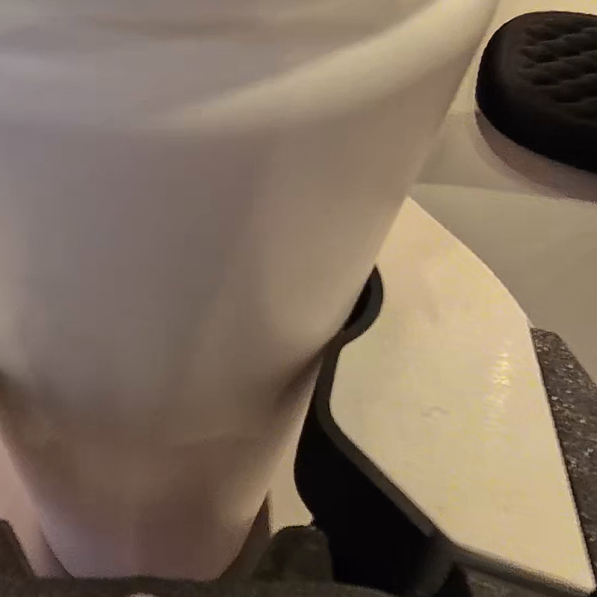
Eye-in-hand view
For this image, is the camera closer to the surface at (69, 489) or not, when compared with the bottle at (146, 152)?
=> Nope
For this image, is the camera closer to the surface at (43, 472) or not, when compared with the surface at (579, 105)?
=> Yep
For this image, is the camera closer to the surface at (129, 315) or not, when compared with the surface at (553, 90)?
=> Yep
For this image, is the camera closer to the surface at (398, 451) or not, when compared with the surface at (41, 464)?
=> Yep
